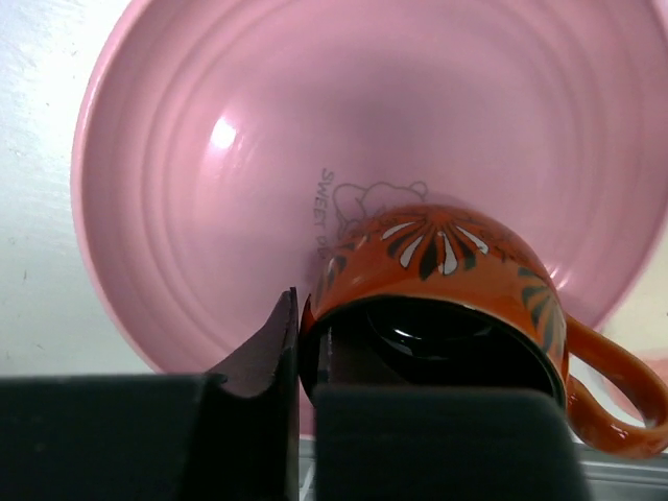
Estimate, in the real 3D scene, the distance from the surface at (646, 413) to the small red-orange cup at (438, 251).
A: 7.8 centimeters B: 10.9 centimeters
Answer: A
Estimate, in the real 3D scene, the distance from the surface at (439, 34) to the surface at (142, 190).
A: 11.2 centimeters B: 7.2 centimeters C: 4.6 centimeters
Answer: A
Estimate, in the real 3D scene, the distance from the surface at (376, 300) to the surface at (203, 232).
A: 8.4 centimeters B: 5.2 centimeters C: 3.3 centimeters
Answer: A
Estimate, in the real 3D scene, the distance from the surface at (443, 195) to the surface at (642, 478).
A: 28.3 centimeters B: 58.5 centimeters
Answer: A
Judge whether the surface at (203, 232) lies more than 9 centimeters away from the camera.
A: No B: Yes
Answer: B
